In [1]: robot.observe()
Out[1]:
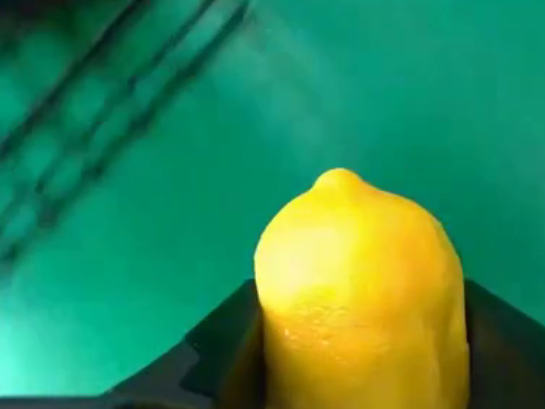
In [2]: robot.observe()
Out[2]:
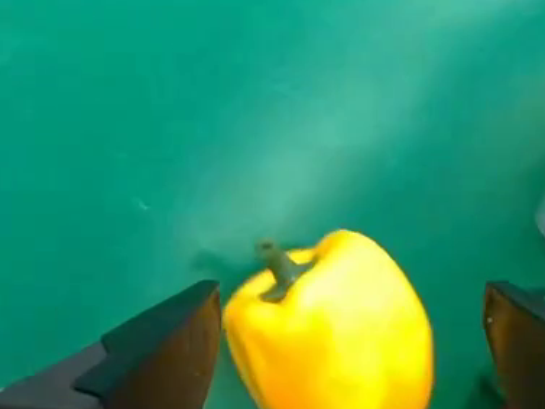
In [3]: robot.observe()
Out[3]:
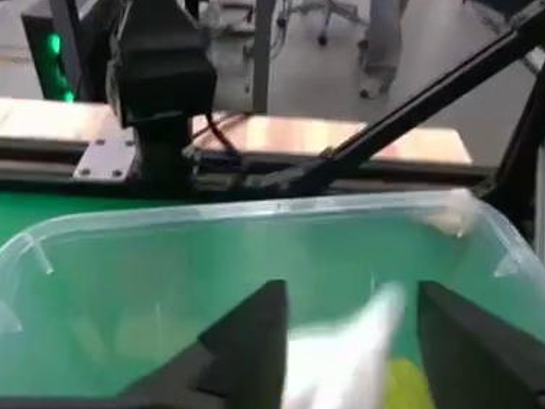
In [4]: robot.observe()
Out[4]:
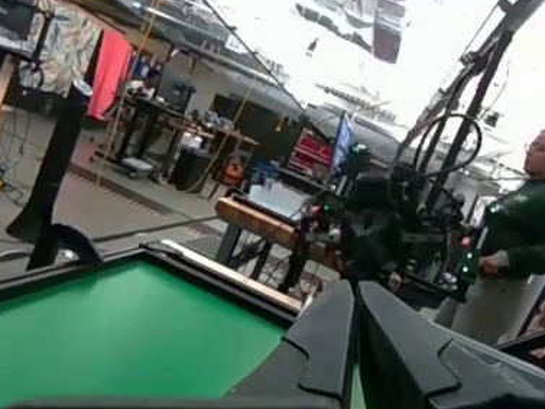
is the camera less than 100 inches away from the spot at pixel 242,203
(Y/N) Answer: Y
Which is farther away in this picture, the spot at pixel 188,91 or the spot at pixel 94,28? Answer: The spot at pixel 188,91 is the farther one.
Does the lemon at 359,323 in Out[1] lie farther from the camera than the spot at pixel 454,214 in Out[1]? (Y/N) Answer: N
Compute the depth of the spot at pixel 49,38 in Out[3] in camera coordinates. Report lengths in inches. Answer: It's about 79.7 inches away.
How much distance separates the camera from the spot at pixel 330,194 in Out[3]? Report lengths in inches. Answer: The depth is 18.9 inches.
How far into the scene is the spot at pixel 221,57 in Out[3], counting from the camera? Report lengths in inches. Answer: The spot at pixel 221,57 in Out[3] sits about 107.7 inches away.
